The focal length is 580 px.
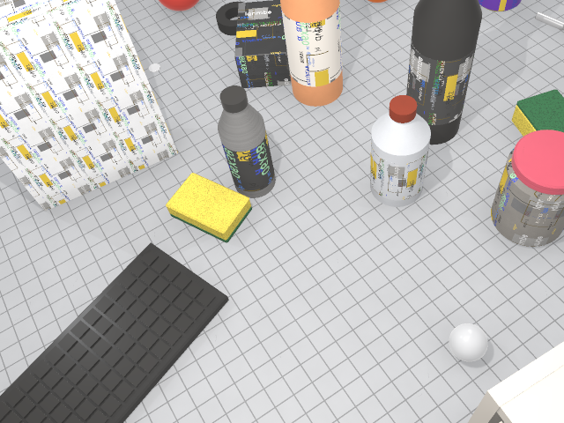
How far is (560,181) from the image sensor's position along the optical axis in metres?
0.593

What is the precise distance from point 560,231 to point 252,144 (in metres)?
0.375

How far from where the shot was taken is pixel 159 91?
0.906m

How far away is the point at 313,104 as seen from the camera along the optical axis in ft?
2.789

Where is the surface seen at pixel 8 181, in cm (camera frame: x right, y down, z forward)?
(-38.8, -4.3, 84.0)

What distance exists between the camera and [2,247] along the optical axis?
0.777 meters

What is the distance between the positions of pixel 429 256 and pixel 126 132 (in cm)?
41.5

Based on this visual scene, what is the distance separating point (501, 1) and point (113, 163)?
0.637 metres

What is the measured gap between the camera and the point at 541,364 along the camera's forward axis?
389mm

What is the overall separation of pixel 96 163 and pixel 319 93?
0.321m

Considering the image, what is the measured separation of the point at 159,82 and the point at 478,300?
1.888ft

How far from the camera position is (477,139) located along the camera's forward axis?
0.786 metres

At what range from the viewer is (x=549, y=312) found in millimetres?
642

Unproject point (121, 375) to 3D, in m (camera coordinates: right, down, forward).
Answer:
(-0.176, 0.181, 0.646)

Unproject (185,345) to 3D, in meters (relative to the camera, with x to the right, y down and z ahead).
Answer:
(-0.108, 0.150, 0.660)

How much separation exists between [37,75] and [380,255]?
44.0 centimetres

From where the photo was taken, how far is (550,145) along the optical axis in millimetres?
618

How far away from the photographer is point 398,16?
941mm
